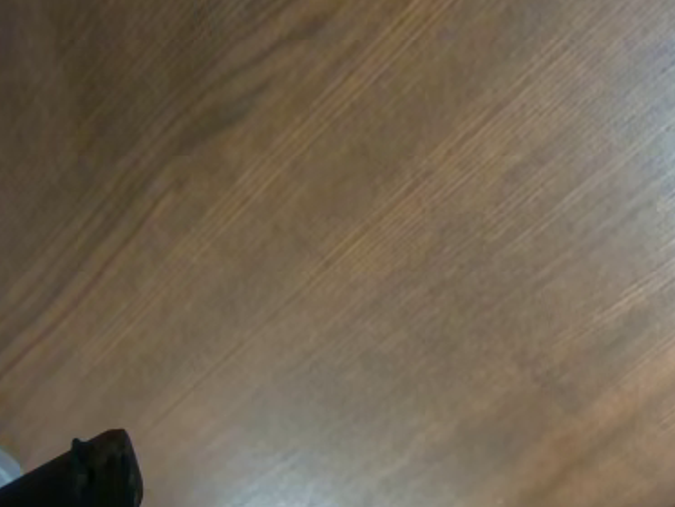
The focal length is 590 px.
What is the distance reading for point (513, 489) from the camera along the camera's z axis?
0.318 meters

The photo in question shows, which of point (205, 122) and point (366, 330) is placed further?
point (366, 330)

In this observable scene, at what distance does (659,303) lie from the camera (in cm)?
26.2

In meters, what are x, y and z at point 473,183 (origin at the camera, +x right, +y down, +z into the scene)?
(0.061, -0.031, 0.256)

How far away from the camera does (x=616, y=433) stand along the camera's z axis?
29.3cm

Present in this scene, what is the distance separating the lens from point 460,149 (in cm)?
25.2

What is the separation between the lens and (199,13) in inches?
9.89

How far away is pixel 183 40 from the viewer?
257 millimetres

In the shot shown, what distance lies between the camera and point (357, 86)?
25.0cm

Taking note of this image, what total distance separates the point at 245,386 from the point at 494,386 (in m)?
0.131

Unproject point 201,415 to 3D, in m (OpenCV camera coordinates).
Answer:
(-0.072, 0.088, 0.333)

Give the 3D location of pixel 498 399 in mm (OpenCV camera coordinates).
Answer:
(84, 76, 297)

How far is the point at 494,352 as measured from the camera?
28.7 centimetres

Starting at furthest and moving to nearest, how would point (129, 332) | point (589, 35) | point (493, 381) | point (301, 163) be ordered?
point (129, 332) → point (493, 381) → point (301, 163) → point (589, 35)

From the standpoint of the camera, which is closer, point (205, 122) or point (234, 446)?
point (205, 122)

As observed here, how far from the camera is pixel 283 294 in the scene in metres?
0.295

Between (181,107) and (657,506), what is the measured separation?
0.323 metres

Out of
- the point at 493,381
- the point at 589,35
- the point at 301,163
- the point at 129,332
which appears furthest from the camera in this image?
the point at 129,332

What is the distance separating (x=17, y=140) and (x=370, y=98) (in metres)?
0.163

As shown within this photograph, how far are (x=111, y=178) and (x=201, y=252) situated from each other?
52mm

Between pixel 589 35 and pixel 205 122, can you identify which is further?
pixel 205 122

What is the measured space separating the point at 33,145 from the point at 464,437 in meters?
0.254

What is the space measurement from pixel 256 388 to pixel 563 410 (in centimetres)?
16.2
